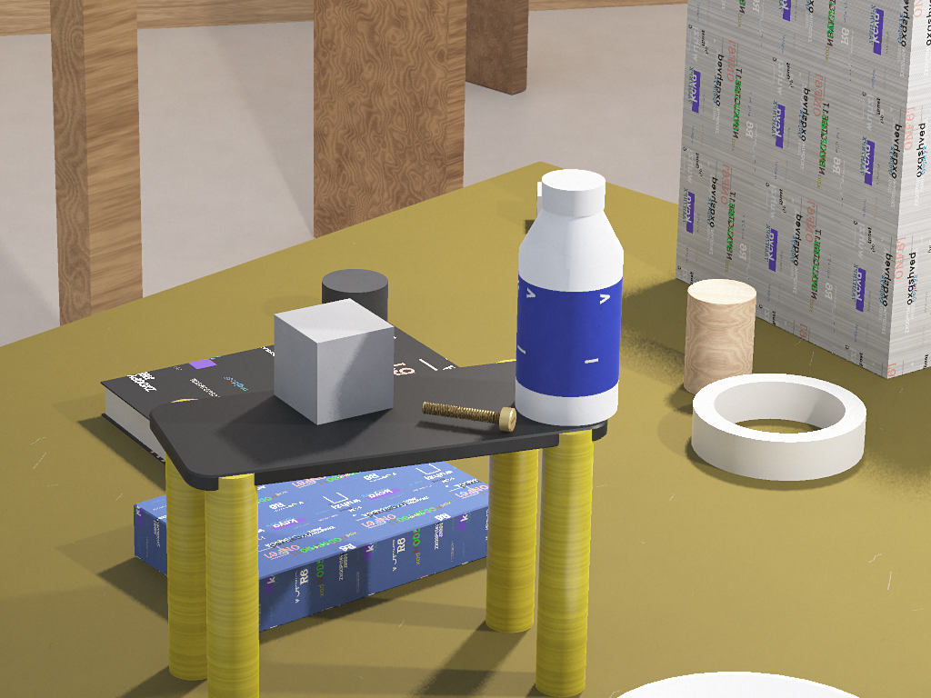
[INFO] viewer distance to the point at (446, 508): 5.7 ft
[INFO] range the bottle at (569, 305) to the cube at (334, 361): 0.4 ft
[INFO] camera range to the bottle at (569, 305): 5.1 ft
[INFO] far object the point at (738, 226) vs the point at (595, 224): the point at (738, 226)
